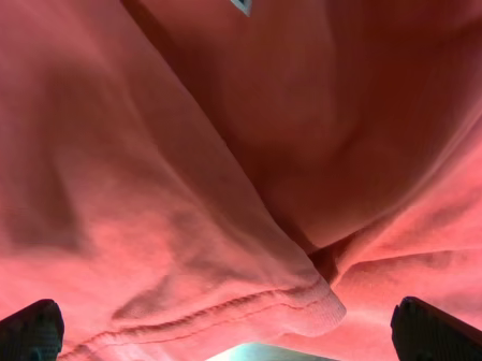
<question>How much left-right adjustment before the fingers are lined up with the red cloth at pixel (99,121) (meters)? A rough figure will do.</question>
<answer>left: 0.04</answer>
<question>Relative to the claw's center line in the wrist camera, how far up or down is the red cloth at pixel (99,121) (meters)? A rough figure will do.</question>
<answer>up: 0.05</answer>
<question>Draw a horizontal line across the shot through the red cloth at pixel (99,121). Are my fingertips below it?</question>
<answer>yes</answer>
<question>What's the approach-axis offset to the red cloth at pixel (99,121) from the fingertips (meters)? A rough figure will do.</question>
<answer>0.03</answer>
